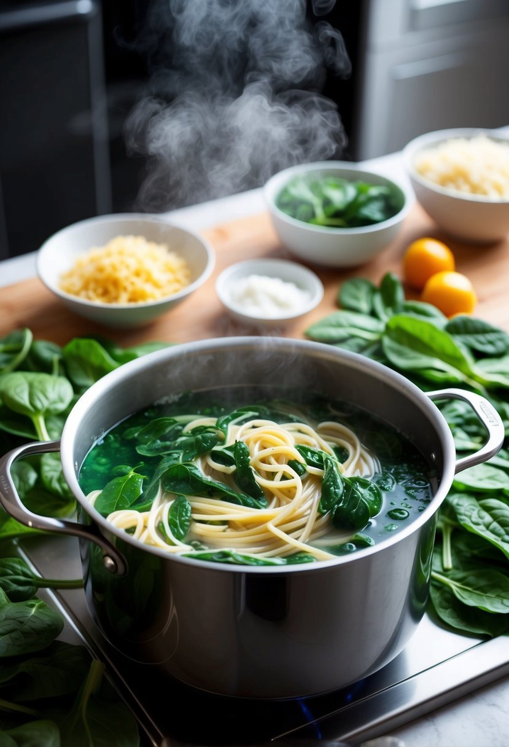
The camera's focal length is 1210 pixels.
What does the bowl of spinach leaves located at (336,211) measure across?
I'd estimate 0.137m.
wondering how long the grated parmesan cheese located at (127,272) is
I'd say 0.115m.
How long does the spinach leaf pile located at (338,201) measure from end to end?
Somewhere around 0.126m.
So how long's the bowl of shredded cheese located at (124,266)?
I make the bowl of shredded cheese located at (124,266) about 0.162m.
